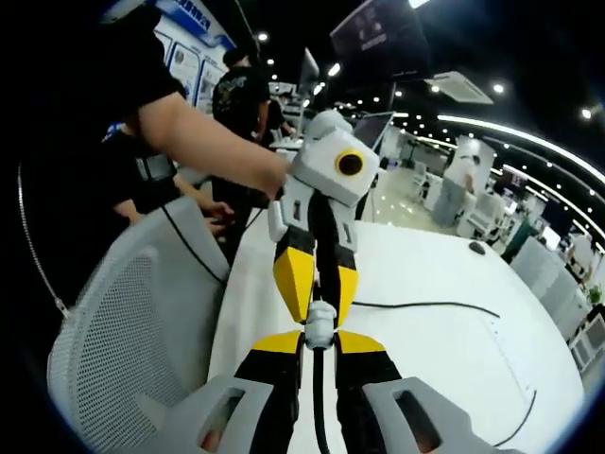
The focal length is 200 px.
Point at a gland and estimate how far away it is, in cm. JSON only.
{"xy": [321, 324], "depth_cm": 11.0}
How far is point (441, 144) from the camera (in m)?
4.695
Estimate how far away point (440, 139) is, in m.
4.639
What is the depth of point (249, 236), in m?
0.472
